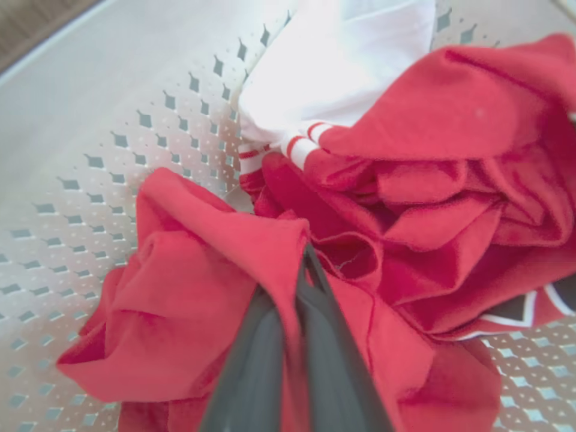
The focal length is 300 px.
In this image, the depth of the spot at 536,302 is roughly 10.0cm.
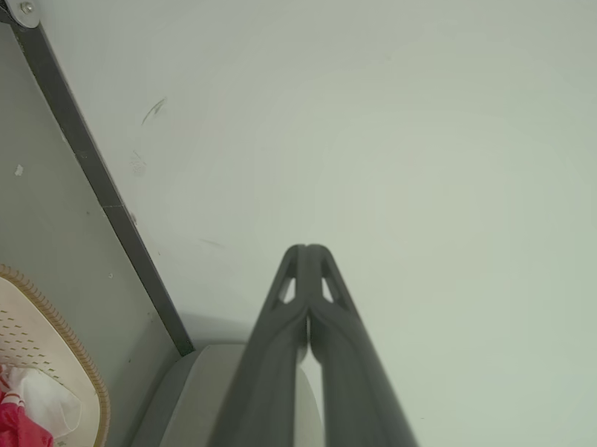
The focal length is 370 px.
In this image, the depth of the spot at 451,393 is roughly 83.2cm.
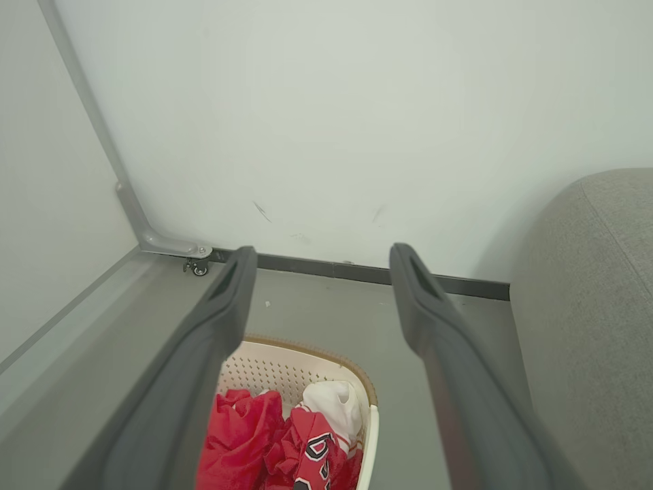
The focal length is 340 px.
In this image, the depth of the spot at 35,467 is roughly 49.0cm.
